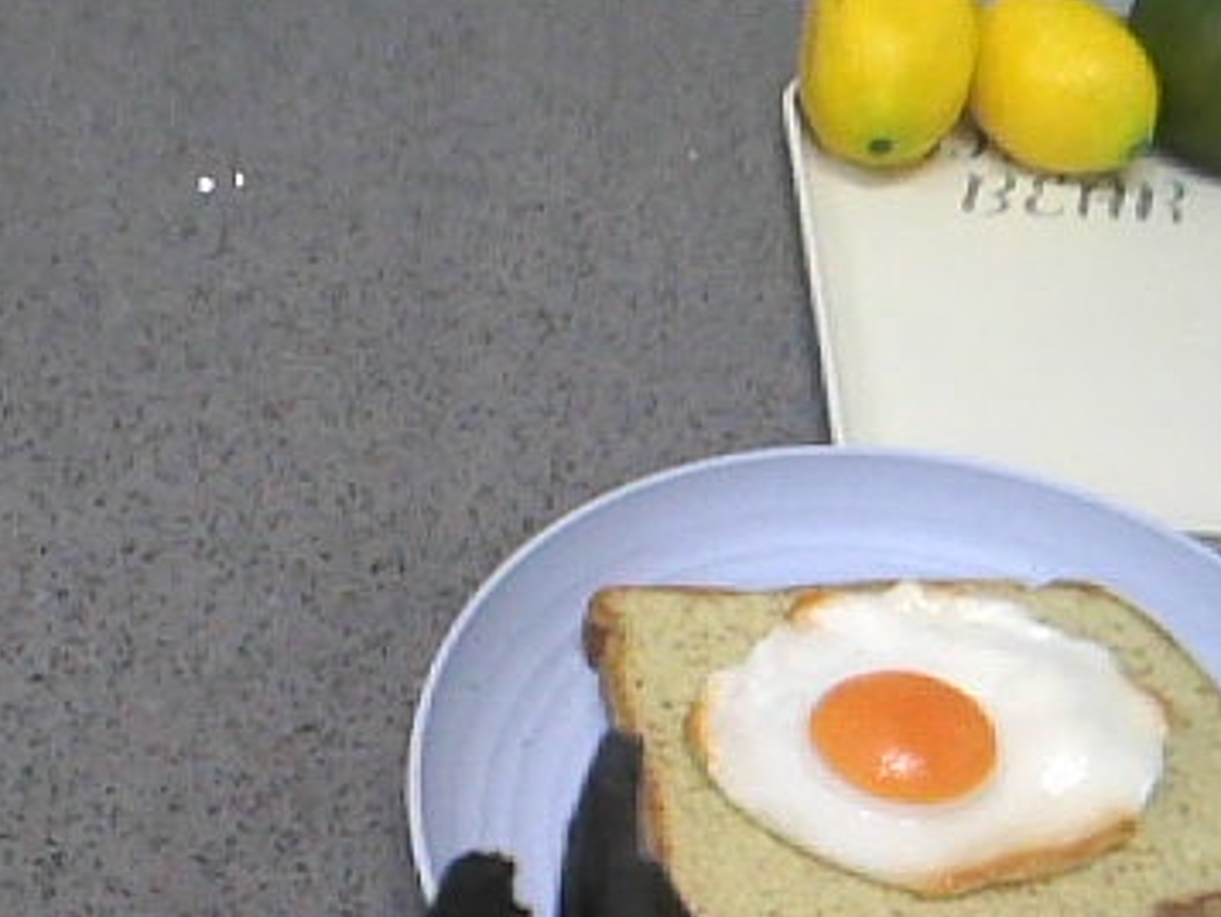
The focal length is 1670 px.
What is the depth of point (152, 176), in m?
0.582
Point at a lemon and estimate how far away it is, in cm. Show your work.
Position in the image: (887, 39)
Edges: (801, 46), (972, 56)
Span in the image = √((972 - 801)² + (56 - 46)²) = 171 px
Actual span ≈ 5.9 cm
Distance = focal length · actual span / span in the image = 1670 · 5.9 / 171 = 57.6 cm
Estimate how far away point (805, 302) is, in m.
0.546
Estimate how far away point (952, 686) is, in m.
0.374
